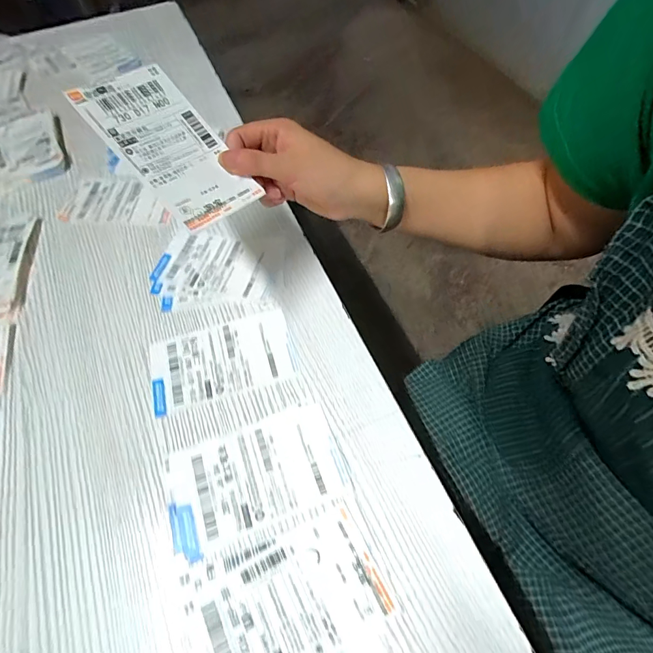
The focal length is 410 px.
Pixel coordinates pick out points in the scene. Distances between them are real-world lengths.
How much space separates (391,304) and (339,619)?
3.116ft

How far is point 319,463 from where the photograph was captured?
320 mm

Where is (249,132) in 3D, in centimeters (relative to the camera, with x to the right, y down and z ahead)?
(-6.1, -15.3, 32.2)

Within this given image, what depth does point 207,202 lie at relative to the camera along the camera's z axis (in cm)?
30.2

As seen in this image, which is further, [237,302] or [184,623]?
[237,302]

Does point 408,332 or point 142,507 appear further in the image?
point 408,332

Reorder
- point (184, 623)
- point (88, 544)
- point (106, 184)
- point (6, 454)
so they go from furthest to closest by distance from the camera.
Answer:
point (106, 184) → point (6, 454) → point (88, 544) → point (184, 623)

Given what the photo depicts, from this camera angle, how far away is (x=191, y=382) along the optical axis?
0.363 m

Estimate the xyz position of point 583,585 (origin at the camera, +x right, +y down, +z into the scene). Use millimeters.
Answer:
(201, 203, 319)

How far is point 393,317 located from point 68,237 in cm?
85.9

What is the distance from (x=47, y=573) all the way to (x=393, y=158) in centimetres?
163.6

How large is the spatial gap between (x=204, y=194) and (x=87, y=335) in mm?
198

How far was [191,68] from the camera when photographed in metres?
0.680

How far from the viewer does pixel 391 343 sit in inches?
45.55

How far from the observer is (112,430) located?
34.4cm

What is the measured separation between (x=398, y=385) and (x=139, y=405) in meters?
0.862

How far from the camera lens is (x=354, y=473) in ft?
1.042

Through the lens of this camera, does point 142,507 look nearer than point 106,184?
Yes

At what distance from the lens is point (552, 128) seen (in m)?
0.301

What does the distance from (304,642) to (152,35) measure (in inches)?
33.37

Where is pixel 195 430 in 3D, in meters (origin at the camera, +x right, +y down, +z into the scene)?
(-0.109, 0.087, 0.339)

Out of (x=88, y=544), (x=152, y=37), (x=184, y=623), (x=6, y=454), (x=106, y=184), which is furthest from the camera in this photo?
(x=152, y=37)

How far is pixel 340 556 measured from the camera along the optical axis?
0.288 meters
